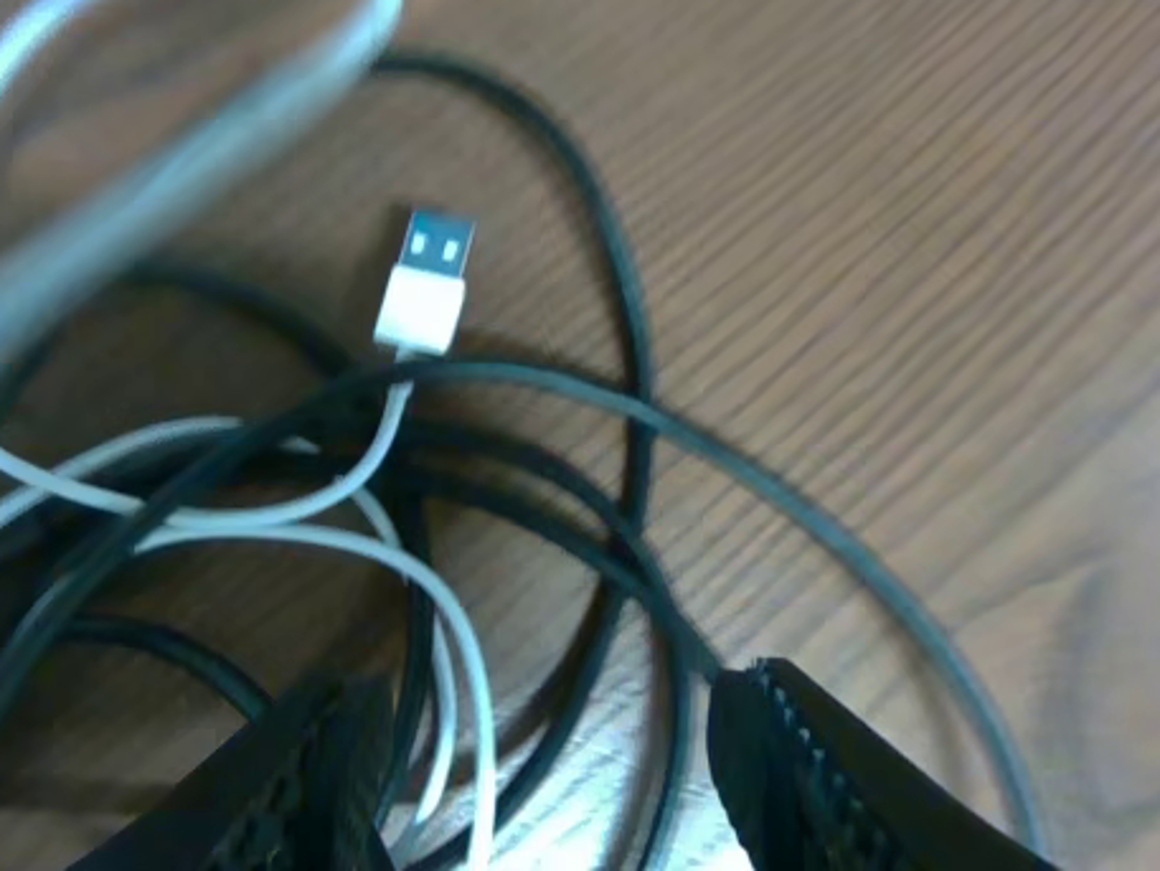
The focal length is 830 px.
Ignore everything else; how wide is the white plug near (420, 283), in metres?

approximately 0.014 metres

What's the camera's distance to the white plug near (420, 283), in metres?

approximately 0.149 metres

